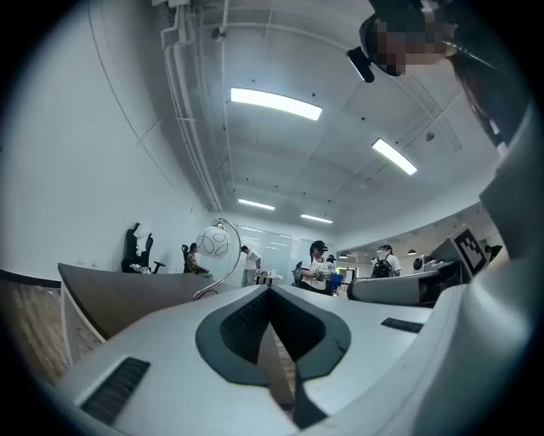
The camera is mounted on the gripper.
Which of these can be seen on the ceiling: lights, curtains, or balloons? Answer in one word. Lights
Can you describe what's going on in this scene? This is a wide fisheye view of a bright indoor workspace with white walls, exposed pipes and long ceiling lights. Several people are sitting or standing in the background, and one person leans in at the top right with their face blurred out. A pale gripper with dark jaws fills the foreground.
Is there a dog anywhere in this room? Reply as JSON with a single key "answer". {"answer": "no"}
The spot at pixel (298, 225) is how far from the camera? 528 cm
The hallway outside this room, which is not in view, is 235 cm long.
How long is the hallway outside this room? The hallway outside is 235 cm long.
